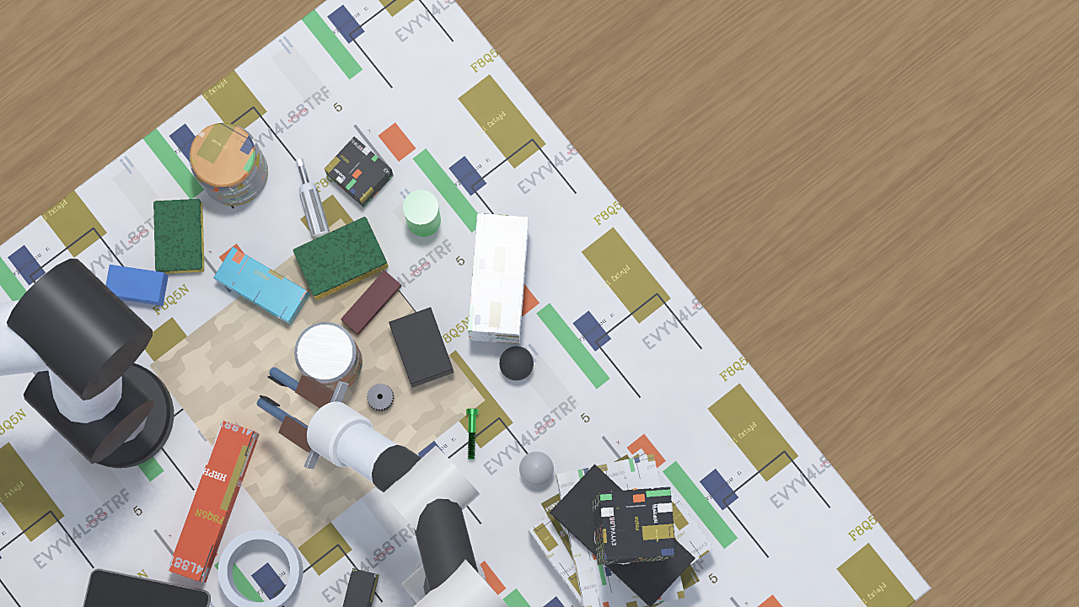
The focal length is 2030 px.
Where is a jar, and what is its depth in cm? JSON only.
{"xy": [228, 163], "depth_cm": 245.8}
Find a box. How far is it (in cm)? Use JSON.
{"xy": [358, 172], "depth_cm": 252.9}
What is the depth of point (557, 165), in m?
2.58
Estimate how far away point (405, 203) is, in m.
2.48
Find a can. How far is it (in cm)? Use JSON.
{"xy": [328, 354], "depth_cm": 242.6}
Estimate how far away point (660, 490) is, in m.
2.07
